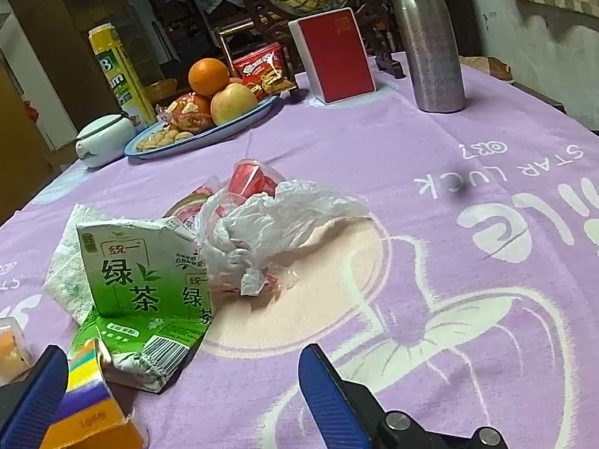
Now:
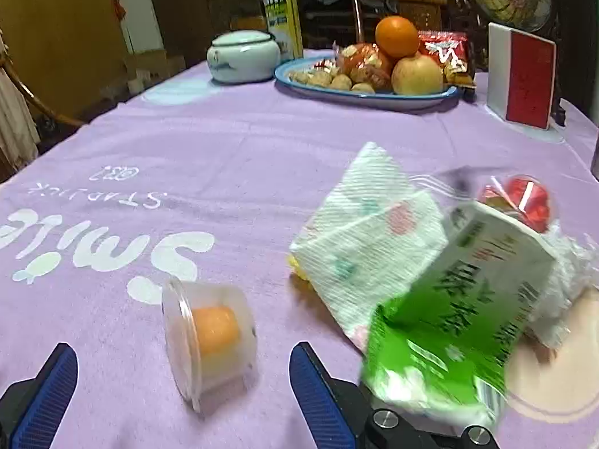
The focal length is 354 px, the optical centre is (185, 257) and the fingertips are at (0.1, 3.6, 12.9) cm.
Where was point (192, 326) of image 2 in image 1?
out of view
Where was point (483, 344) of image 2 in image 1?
[182, 311]
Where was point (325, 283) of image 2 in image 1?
[64, 302]
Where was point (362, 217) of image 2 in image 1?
[74, 254]
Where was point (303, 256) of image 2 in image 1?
[51, 290]
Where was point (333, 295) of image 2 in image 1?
[71, 308]
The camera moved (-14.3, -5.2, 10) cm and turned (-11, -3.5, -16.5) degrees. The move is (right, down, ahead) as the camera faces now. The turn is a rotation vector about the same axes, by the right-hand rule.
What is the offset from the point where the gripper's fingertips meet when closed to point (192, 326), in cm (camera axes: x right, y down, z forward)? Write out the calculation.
Same point in image 1: out of view, so can't triangulate
Depth ≈ 13.3 cm
Right of the camera = (x - centre x) * depth / focal length = (192 - 185) * 13.3 / 354 = 0.3 cm
Down from the camera = (y - centre y) * depth / focal length = (326 - 257) * 13.3 / 354 = 2.6 cm
From the fingertips = (right, down, depth) - fingertips = (0.3, 2.6, 13.3) - (0.1, 3.6, 12.9) = (0.2, -1.0, 0.4) cm
Is that point where the fingertips would close? maybe
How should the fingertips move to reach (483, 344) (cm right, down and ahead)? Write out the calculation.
Same point in image 1: (182, 311)
Lens distortion: too large to triangulate
Depth ≈ 12.6 cm
Right of the camera ≈ 14.9 cm
Down from the camera ≈ 4.3 cm
From the fingertips = (right, down, depth) - fingertips = (14.9, 4.3, 12.6) - (0.1, 3.6, 12.9) = (14.8, 0.7, -0.3) cm
Is that point where the fingertips would close? no
